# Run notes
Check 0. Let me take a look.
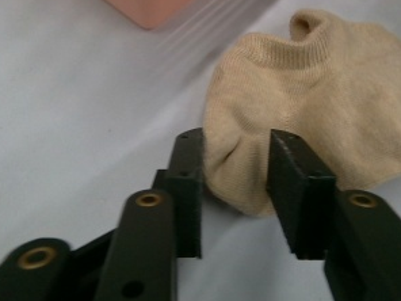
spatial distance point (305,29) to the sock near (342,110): 43 mm.
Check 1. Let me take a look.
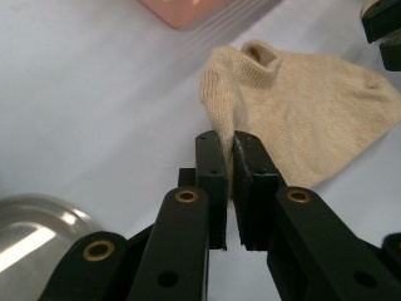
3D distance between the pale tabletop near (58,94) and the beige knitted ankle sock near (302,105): 140 mm.
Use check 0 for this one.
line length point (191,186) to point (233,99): 39 mm.
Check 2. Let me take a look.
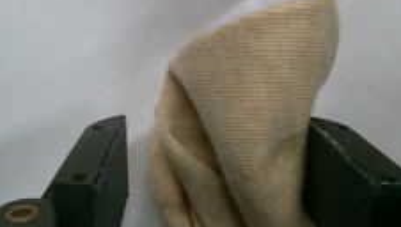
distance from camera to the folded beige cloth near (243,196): 85 mm.
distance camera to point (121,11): 140 mm.
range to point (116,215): 84 mm.
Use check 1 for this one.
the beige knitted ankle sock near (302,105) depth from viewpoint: 165 mm.
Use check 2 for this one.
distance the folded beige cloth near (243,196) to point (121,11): 87 mm.
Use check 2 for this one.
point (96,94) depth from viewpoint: 122 mm.
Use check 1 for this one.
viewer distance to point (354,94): 172 mm.
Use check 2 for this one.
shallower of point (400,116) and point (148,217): Point (148,217).
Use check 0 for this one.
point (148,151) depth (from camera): 111 mm.
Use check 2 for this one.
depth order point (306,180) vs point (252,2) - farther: Point (252,2).
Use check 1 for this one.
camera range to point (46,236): 115 mm.
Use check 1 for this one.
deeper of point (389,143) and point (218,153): Point (389,143).
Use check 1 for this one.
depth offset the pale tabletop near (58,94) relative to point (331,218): 78 mm.
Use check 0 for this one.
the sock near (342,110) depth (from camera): 97 mm.
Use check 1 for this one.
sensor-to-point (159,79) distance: 162 mm.
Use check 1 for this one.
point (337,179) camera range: 162 mm.
